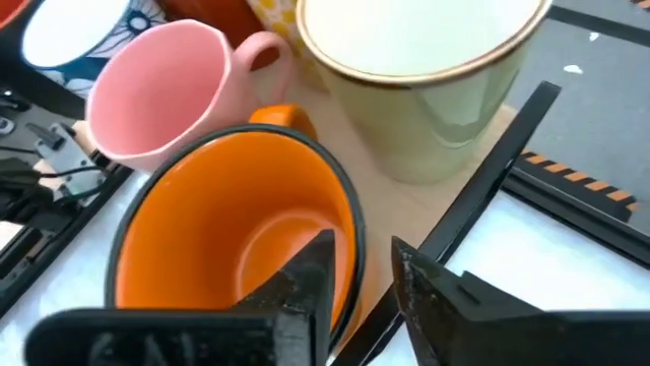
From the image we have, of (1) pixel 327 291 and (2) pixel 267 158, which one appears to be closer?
(1) pixel 327 291

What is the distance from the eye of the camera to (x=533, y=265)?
1.013 feet

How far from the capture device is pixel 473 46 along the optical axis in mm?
107

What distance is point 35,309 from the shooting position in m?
0.438

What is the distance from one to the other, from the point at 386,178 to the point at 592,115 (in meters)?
1.313

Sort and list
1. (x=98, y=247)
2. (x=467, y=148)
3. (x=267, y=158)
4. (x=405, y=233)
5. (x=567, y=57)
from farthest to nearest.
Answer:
(x=567, y=57) → (x=98, y=247) → (x=405, y=233) → (x=467, y=148) → (x=267, y=158)

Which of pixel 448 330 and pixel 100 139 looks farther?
pixel 100 139

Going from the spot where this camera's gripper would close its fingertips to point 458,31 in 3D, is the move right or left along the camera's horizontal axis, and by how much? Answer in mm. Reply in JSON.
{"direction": "right", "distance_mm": 34}

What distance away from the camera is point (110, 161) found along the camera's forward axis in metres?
0.482

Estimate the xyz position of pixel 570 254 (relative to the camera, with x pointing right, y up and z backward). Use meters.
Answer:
(0.228, -0.065, -0.304)

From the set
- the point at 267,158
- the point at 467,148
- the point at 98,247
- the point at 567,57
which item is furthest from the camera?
the point at 567,57

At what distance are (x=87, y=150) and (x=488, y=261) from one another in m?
0.574

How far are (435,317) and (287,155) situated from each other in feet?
0.328

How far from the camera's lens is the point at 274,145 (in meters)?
0.149

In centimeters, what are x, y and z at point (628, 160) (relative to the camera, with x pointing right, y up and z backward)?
(98.2, 8.2, -106.0)

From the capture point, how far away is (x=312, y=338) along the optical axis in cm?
6.0

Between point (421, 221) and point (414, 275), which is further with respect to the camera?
point (421, 221)

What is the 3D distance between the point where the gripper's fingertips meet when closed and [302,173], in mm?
58

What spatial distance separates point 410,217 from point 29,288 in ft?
1.781

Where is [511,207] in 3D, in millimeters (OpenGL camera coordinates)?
(188, -23, -333)

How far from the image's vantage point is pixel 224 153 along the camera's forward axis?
0.155 metres

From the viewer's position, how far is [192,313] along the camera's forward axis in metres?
0.036

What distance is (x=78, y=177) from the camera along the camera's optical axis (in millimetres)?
472

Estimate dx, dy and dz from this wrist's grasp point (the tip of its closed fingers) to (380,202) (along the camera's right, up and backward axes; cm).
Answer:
(2.5, 0.7, -10.6)

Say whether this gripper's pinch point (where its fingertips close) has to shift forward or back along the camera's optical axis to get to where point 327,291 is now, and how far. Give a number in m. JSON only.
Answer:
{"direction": "back", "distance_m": 0.031}

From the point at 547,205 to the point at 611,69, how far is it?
1.292 meters

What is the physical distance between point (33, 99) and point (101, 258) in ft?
0.836
